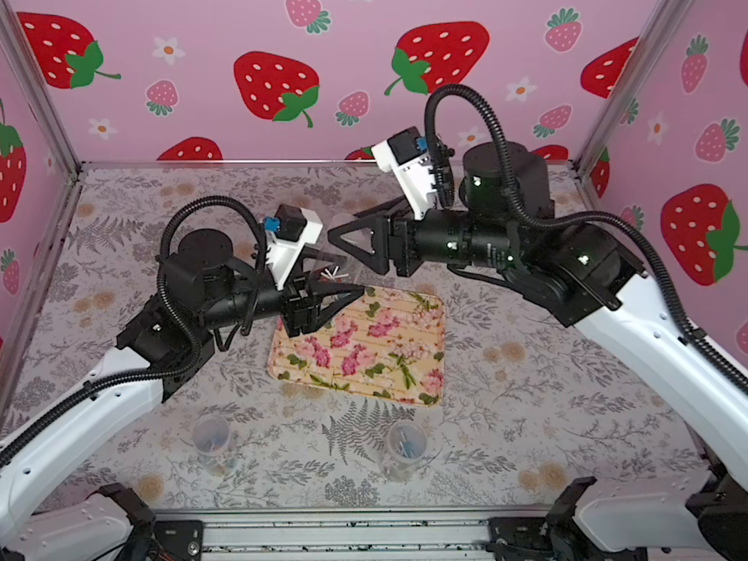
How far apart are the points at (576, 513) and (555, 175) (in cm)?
78.9
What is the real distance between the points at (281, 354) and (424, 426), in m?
0.26
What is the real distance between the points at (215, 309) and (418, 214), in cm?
24.5
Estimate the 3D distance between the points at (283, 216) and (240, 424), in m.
0.45
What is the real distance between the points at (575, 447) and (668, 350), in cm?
51.3
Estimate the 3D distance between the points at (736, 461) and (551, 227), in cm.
22.5
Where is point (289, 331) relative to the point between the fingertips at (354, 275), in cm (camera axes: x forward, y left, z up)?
-5.1, 7.9, -5.9
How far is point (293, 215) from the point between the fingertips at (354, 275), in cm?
13.0
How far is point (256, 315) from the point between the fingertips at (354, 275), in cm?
13.4
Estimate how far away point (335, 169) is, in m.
1.24
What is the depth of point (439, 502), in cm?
80.0
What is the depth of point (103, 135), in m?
1.21
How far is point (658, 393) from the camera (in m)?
0.45
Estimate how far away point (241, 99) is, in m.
1.15
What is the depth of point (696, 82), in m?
0.93
